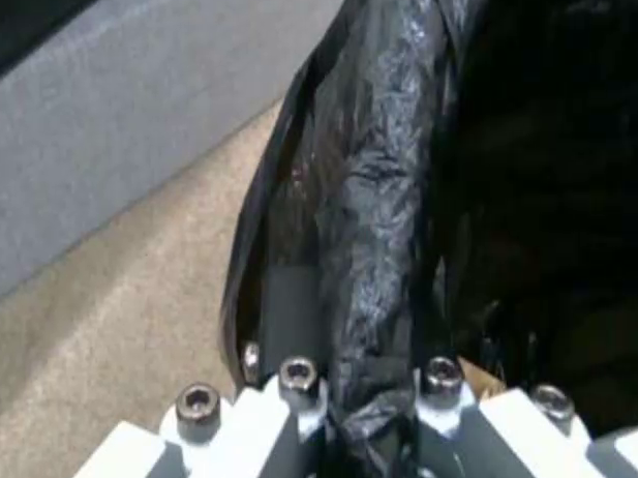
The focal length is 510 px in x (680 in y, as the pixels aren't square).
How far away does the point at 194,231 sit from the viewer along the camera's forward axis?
0.549 m

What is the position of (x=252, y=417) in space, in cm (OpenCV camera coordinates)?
(-1.1, 2.1, 7.9)

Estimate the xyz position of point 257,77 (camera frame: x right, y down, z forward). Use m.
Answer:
(-0.073, -0.144, 0.599)

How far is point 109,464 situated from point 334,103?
0.243ft

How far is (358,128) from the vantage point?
10.4 centimetres

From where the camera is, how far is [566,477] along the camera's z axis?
0.221 ft

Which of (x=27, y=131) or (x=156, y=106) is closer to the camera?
(x=27, y=131)

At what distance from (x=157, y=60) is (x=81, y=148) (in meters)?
0.094

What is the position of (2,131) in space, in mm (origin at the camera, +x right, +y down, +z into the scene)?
(-251, -64, 387)

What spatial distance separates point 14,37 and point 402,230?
360 mm

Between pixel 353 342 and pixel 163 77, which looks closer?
pixel 353 342

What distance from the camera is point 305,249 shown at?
0.118 m

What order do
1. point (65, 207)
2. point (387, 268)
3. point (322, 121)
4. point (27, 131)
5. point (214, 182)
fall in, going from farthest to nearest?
point (214, 182), point (65, 207), point (27, 131), point (322, 121), point (387, 268)

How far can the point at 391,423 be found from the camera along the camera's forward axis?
8.3 centimetres

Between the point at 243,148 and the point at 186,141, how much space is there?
0.079 meters

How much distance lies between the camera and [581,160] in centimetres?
21.2

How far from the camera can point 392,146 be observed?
102 millimetres

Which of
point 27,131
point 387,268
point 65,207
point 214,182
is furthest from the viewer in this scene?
point 214,182

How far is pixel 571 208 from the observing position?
0.741ft

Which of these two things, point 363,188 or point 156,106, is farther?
point 156,106

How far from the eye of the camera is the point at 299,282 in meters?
0.105

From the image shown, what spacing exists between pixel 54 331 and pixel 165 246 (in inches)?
4.98

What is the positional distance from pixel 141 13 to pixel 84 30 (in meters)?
0.052
